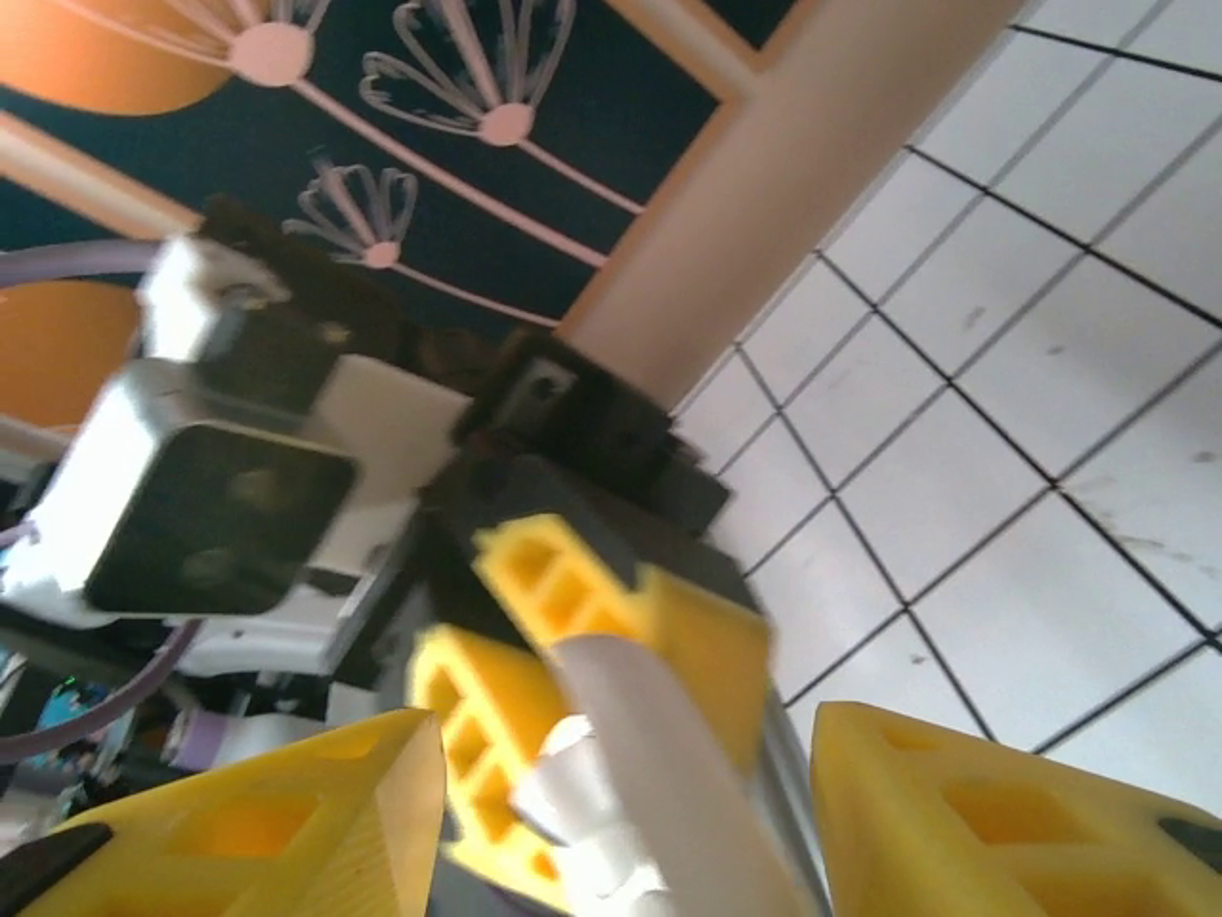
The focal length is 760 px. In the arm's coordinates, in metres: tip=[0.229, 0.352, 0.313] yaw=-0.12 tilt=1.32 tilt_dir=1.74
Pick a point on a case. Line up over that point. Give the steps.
Case: pixel (659, 755)
Where the gripper would land: (636, 747)
Offset right in the image: about 0.002 m
Offset up in the image: about -0.001 m
Image right, in the arm's axes = (cos(yaw), sin(yaw)) = (cos(-0.12), sin(-0.12)) = (0.993, -0.120)
Image up, in the arm's axes = (-sin(yaw), cos(yaw)) = (0.120, 0.993)
Move = offset right * image right + offset up * image up = 0.002 * (0.993, -0.120) + (-0.001) * (0.120, 0.993) = (0.002, -0.001) m
New position = tip + move = (0.229, 0.352) + (0.002, -0.001) = (0.231, 0.351) m
Length of the move = sqrt(0.002^2 + (-0.001)^2) = 0.002 m
Lined up already (within 0.02 m)? 0.002 < 0.02, so yes
